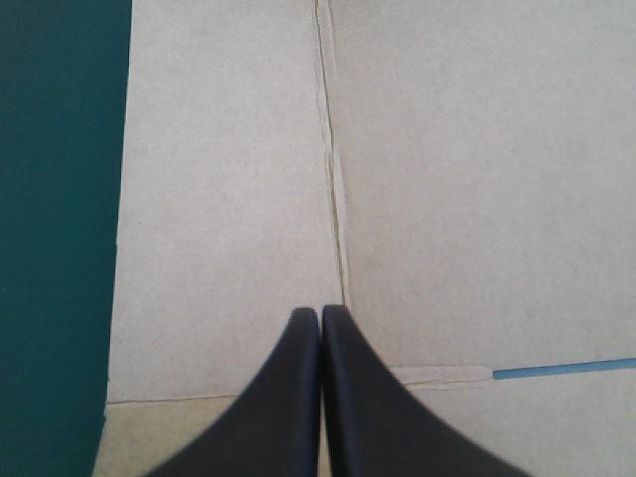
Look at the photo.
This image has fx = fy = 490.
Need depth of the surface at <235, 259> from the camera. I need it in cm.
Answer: ~25.3 centimetres.
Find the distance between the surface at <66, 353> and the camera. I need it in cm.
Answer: ~25.5 centimetres.
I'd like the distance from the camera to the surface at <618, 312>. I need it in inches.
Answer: ~8.2 inches.
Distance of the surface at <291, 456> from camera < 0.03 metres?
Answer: No.
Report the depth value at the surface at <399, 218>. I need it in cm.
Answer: ~24.1 centimetres.
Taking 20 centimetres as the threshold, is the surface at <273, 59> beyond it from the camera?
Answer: Yes.
